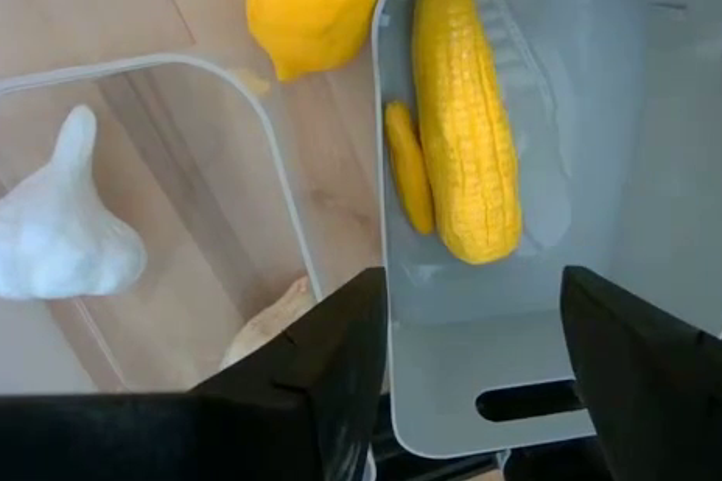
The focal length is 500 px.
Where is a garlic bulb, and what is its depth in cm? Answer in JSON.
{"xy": [42, 248], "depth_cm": 17.1}
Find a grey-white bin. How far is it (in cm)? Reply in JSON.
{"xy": [655, 33], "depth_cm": 21.6}
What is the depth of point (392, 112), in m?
0.213
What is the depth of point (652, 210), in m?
0.235
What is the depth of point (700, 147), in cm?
19.9
